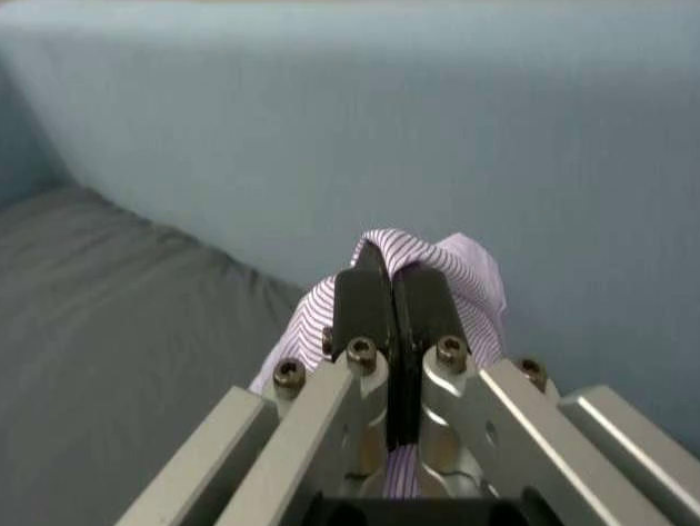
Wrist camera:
depth gap pixel [20, 186] vs pixel [146, 477]: 0.59 m
range offset pixel [242, 316] behind pixel [410, 220]: 0.14 m
pixel [143, 427] depth from viewpoint: 0.53 m
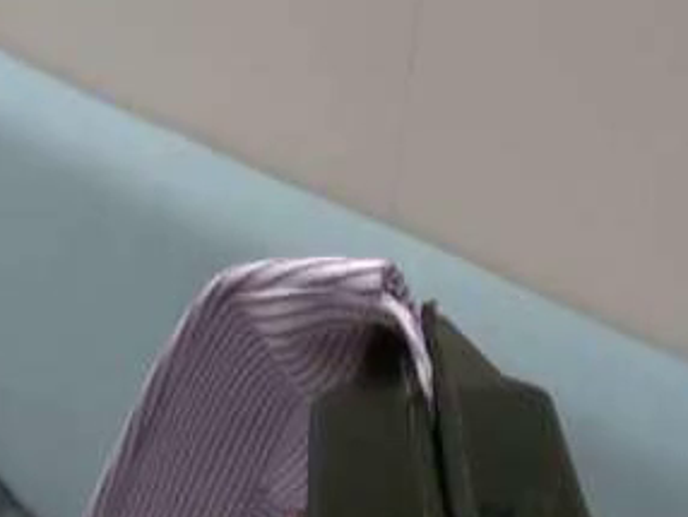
depth gap pixel [44, 340] vs pixel [614, 434]: 0.31 m
range offset pixel [66, 328] behind pixel [600, 453]: 0.28 m
pixel [677, 489] depth from viewpoint: 0.57 m
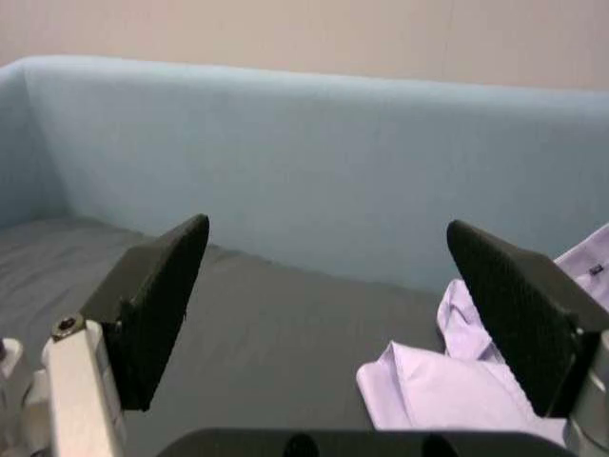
range offset pixel [327, 135] behind the shirt located at [457, 381]: 0.33 m
pixel [410, 328] depth from viewpoint: 0.58 m
